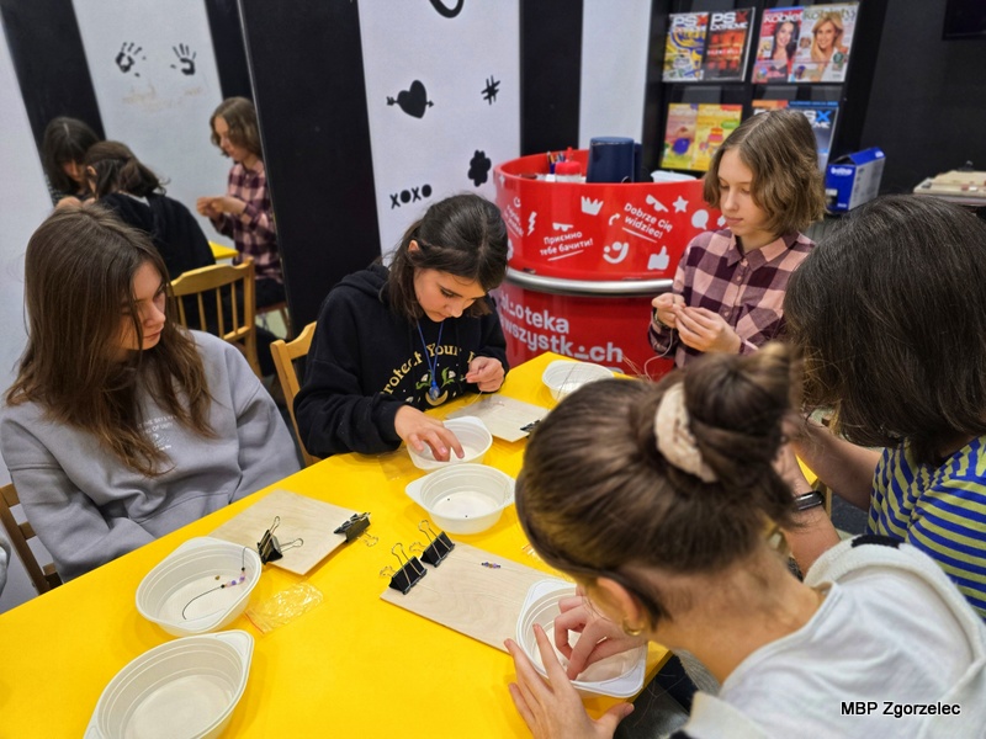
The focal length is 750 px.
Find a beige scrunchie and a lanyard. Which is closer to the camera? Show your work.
Beige scrunchie: pixel (679, 435), depth ≈ 60.2 cm
Lanyard: pixel (431, 361), depth ≈ 139.8 cm
Depths: 60.2 < 139.8
Closer to the camera: beige scrunchie
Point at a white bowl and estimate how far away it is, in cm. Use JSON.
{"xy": [597, 673], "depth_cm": 82.8}
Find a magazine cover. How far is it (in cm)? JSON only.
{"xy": [777, 44], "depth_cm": 260.7}
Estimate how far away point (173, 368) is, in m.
1.220
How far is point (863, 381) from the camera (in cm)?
88.0
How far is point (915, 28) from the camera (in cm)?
259.8
